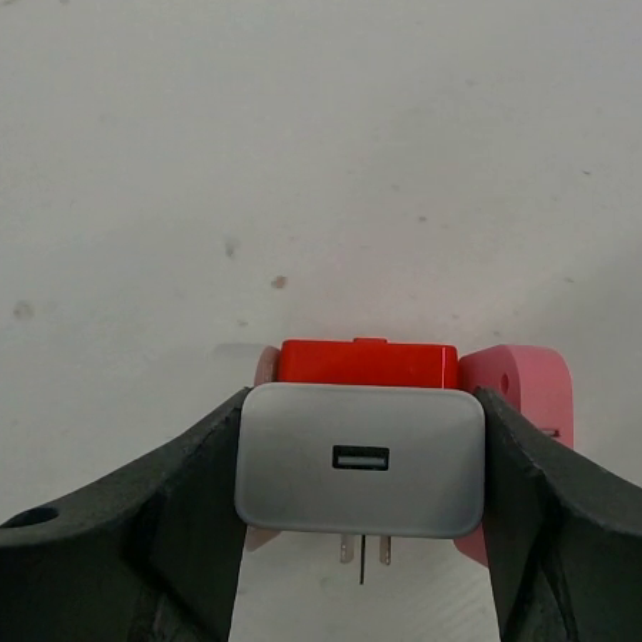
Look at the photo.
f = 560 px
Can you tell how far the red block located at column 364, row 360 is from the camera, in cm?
17.9 cm
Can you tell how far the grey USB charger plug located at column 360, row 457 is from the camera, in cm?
11.8 cm
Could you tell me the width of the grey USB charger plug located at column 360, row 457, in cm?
3.1 cm
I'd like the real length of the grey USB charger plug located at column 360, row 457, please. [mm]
52 mm
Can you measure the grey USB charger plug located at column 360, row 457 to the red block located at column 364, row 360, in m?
0.063 m
